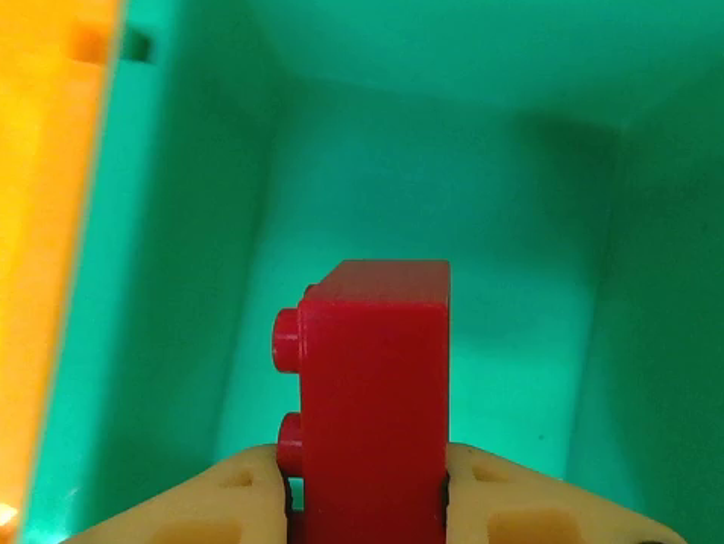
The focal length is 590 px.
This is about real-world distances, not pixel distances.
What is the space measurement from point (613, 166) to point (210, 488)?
0.462ft

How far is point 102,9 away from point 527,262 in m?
0.122

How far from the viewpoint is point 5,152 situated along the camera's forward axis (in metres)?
0.181

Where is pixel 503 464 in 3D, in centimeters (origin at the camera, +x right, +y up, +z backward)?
(2.0, -2.7, -8.4)

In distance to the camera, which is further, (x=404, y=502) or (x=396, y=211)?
(x=396, y=211)

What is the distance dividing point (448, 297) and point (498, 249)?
0.310ft

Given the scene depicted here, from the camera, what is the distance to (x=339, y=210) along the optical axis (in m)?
0.173

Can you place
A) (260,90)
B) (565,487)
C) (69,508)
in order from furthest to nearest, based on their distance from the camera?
(260,90), (69,508), (565,487)

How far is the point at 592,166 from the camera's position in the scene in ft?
0.551

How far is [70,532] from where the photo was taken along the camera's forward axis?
0.341ft

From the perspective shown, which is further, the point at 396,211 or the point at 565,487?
the point at 396,211

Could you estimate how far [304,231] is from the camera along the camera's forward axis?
0.570 feet

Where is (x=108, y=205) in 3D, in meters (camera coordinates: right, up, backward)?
(-0.045, 0.012, -0.104)

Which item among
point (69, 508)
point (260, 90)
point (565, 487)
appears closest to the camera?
point (565, 487)

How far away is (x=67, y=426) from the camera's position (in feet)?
0.343

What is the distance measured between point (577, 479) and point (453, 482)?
10.1 centimetres

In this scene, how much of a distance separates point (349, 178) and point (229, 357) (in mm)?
63

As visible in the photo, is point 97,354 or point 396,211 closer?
point 97,354

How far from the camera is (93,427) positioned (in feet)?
0.345

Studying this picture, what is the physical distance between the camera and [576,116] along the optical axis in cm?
16.6

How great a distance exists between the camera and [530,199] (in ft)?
0.554

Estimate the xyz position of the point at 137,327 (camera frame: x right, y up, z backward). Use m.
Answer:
(-0.043, -0.011, -0.114)
